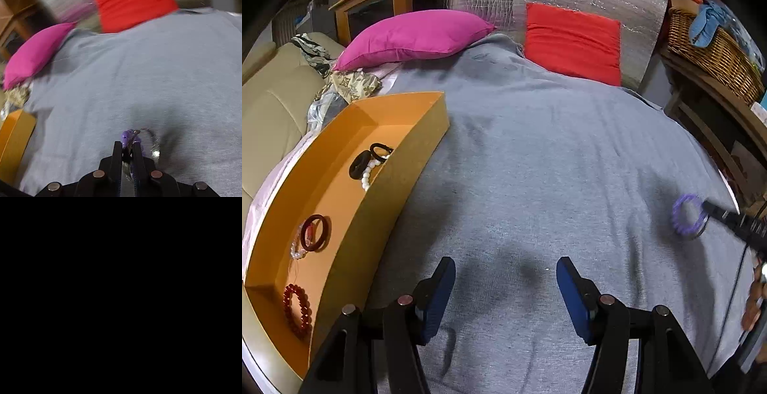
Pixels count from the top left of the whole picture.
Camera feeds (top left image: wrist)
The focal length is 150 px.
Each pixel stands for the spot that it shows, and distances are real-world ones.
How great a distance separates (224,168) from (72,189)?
0.520ft

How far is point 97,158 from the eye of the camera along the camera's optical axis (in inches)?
8.31

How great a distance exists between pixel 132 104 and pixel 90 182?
0.627 feet

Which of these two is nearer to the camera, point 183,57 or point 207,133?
point 207,133

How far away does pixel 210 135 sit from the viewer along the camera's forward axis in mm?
157

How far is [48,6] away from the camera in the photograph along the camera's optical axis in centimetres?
79.0

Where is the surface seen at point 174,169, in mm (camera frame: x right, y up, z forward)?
(64, -84, 152)

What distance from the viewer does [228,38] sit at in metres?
0.248

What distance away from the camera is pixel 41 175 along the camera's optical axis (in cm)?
24.5

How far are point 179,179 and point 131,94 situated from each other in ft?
0.570

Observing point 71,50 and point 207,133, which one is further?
point 71,50

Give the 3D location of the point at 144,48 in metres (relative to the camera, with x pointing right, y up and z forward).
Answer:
(0.060, 0.134, 0.372)

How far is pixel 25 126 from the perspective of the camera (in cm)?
35.8

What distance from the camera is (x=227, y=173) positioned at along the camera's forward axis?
0.380 ft

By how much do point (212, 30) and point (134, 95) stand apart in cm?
27.8

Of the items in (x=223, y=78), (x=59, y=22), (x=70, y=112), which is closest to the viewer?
(x=223, y=78)

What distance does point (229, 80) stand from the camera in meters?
0.189
